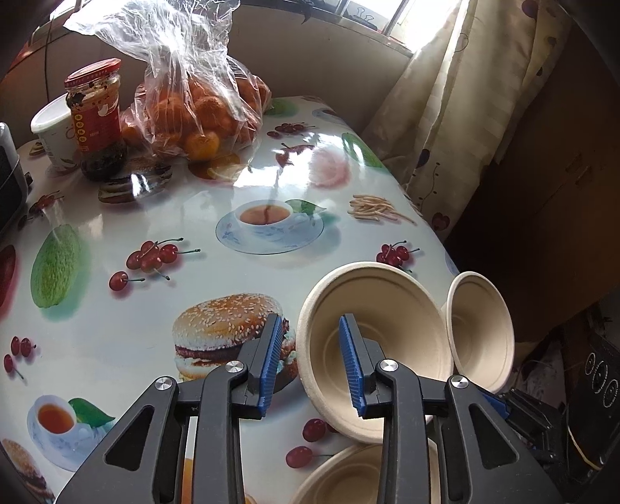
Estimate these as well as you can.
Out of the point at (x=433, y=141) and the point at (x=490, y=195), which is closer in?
The point at (x=433, y=141)
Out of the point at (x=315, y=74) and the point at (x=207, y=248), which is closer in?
The point at (x=207, y=248)
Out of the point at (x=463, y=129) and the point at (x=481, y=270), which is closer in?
The point at (x=463, y=129)
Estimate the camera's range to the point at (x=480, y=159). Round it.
Roughly 0.35 metres
